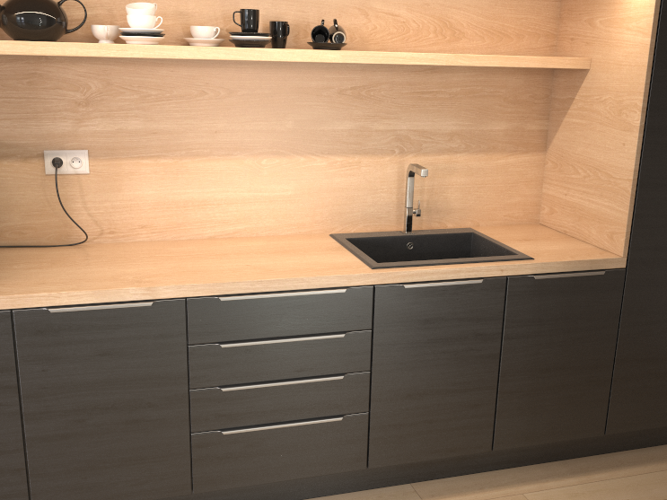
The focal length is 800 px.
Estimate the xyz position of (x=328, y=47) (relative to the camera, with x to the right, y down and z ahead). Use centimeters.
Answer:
(-2, -71, 283)

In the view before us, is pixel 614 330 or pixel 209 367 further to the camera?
pixel 614 330

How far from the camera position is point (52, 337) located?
239cm

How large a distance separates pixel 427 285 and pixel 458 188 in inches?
29.5

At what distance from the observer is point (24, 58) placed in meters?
2.73

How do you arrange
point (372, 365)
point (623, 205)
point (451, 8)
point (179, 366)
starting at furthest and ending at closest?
point (451, 8) → point (623, 205) → point (372, 365) → point (179, 366)

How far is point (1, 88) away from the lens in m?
2.73

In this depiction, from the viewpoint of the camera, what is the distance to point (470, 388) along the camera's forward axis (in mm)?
2870

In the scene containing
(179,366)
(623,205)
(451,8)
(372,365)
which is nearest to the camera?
(179,366)

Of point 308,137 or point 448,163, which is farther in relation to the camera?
point 448,163

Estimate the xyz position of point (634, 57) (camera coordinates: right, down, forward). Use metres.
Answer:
(1.07, -0.68, 2.82)

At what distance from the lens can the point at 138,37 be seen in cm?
259

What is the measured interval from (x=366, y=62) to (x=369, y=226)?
708mm

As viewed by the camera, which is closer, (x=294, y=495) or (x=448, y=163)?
(x=294, y=495)

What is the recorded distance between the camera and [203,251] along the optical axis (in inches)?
113

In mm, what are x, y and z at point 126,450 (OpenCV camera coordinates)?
(-663, 641, 2543)

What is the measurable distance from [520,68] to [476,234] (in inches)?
27.8

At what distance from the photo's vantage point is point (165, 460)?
2.59 metres

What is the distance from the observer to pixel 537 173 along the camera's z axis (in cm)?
341

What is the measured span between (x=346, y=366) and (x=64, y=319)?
3.02ft

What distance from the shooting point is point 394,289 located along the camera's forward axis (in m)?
2.68

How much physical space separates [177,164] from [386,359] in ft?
3.44

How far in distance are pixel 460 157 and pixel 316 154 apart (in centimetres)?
62
